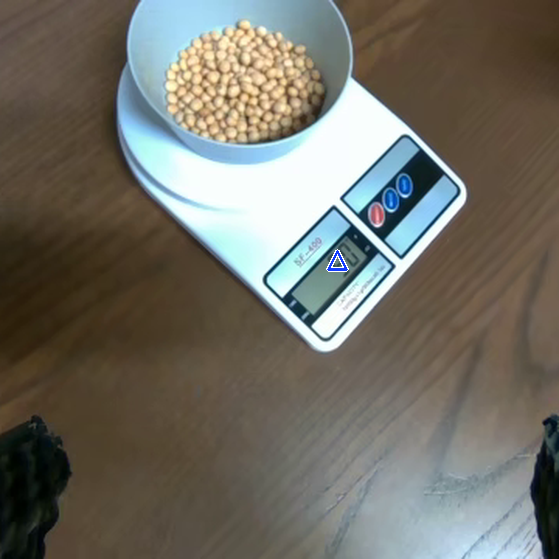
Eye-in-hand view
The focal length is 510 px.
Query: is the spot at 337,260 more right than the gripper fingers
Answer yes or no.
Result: Yes.
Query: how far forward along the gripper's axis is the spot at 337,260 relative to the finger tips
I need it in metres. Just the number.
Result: 0.219
